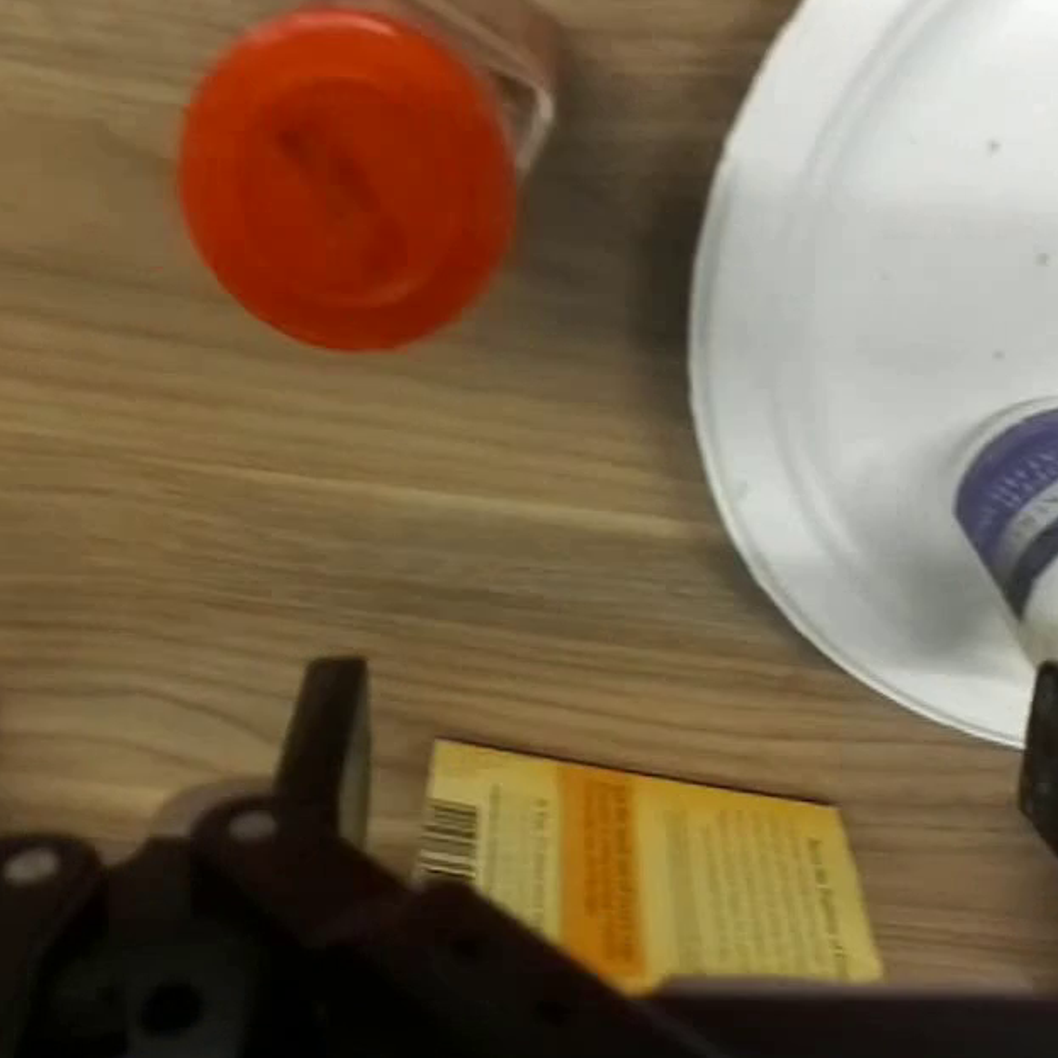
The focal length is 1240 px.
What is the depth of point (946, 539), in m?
0.291
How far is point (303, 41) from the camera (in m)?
0.150
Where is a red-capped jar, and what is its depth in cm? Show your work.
Pixel: (367, 123)
Edge pixels: (228, 49), (512, 233)
Apparent span = sqrt((512 - 228)^2 + (233 - 49)^2) = 338 px
Physical span ≈ 4.2 cm
Depth = focal length * physical span / apparent span = 1240 * 4.2 / 338 = 15.4 cm
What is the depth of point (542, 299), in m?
0.277
